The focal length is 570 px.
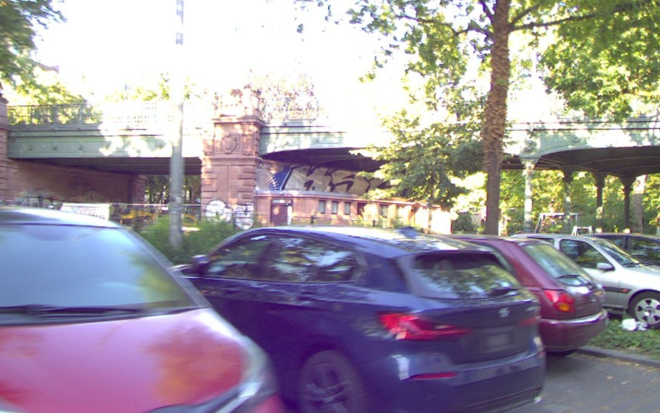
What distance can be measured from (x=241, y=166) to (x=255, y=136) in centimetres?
160

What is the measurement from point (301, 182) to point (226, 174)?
15.8ft

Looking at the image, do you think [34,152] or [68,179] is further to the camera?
[68,179]

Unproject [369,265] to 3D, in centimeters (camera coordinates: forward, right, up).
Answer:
(392, 25, -39)

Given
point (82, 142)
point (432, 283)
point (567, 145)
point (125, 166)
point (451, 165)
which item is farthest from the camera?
point (125, 166)

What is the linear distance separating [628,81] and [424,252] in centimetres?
1639

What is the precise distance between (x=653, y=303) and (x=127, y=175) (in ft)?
120

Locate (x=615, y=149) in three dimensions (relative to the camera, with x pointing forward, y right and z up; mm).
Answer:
(30577, 14051, 2665)

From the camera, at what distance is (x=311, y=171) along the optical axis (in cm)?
3214

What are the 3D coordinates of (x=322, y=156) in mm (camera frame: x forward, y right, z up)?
(32429, -502, 2713)

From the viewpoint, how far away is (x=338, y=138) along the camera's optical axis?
28.9 metres

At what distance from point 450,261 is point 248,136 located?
2487 cm

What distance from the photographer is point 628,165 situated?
121 feet

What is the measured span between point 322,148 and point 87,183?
1628 centimetres

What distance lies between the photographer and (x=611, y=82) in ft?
52.1

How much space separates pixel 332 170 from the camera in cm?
3323

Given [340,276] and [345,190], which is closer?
[340,276]

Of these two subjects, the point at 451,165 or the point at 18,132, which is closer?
the point at 451,165

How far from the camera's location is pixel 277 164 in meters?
30.3

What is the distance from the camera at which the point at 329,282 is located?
4067mm

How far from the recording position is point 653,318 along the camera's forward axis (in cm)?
951

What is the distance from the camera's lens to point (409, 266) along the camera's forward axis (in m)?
3.82

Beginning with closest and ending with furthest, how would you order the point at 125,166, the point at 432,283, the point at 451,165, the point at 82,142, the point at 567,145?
the point at 432,283 < the point at 451,165 < the point at 567,145 < the point at 82,142 < the point at 125,166
